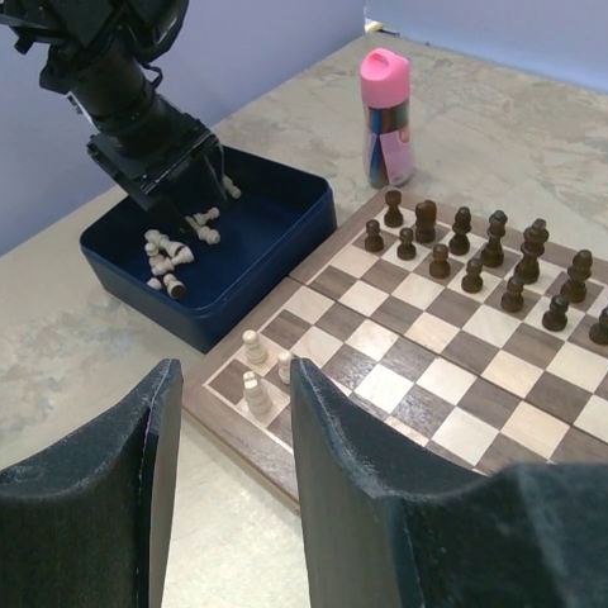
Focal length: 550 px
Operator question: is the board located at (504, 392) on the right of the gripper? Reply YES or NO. YES
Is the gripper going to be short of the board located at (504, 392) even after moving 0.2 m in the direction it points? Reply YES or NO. NO
